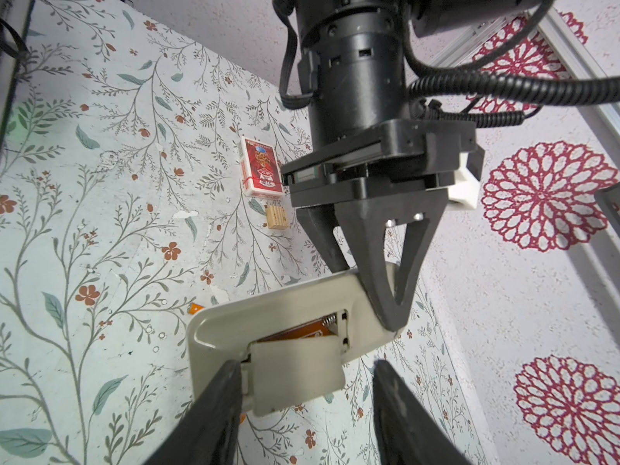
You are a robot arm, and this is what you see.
Along the viewing axis, the spot at pixel (x=477, y=250) lies beyond the spot at pixel (x=169, y=93) by 26 cm.
Comparing how far the spot at pixel (x=493, y=93) and the spot at pixel (x=613, y=265) are from the camera, the nearer is the spot at pixel (x=493, y=93).
Between the spot at pixel (x=582, y=152) and the spot at pixel (x=271, y=256), the one closer to the camera is the spot at pixel (x=271, y=256).
The image puts the spot at pixel (x=214, y=98) at a depth of 41 cm.
The direct distance between the spot at pixel (x=169, y=93) and the spot at pixel (x=582, y=152) works out to 73 cm.
